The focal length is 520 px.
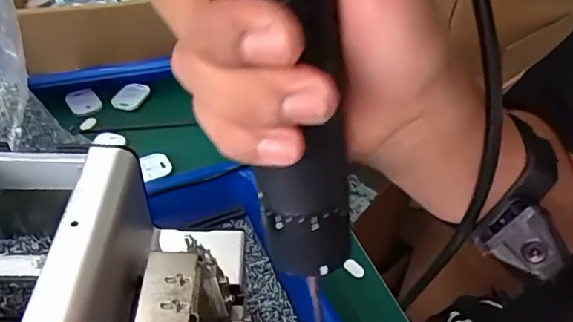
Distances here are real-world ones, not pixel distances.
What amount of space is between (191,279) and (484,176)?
0.154m

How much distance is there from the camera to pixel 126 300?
27.1 cm

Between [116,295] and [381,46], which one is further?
[116,295]

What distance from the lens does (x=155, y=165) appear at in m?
0.462

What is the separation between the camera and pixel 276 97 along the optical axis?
14.9 centimetres

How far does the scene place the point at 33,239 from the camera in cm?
29.7

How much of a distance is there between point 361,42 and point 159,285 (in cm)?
16.2

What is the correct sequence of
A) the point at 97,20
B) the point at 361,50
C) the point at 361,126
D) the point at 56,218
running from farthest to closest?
the point at 97,20 > the point at 56,218 > the point at 361,126 > the point at 361,50

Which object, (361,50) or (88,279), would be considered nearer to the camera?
(361,50)

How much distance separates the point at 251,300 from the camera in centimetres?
36.8

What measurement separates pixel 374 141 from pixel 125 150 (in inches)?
5.26

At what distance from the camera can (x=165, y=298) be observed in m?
0.251

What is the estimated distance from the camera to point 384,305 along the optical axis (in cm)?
36.1

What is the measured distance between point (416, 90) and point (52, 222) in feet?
0.772

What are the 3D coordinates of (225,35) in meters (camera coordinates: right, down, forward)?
(-0.017, -0.034, 0.141)

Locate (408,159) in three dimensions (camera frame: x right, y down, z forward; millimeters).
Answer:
(52, 0, 221)

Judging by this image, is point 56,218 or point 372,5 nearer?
point 372,5

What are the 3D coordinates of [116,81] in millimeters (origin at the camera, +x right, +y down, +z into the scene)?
(-172, -80, 520)

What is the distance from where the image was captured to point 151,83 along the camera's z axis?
0.536 metres

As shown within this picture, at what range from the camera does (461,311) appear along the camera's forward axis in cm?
50.5

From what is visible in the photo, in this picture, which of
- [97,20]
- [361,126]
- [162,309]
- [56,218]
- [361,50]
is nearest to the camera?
[361,50]

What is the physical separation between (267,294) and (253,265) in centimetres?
2.6

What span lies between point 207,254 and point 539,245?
174 mm
